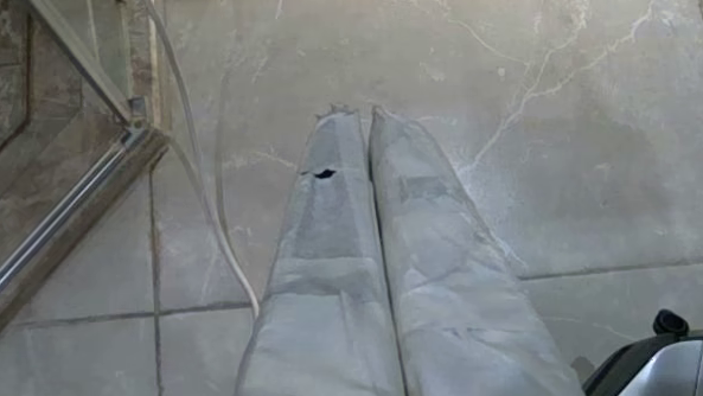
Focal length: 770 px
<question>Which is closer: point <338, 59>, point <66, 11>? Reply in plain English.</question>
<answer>I'd say point <66, 11>.</answer>
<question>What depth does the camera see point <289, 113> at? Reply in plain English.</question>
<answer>77.8 cm or so.</answer>
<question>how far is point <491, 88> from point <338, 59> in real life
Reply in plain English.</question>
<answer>Approximately 15.9 cm.</answer>
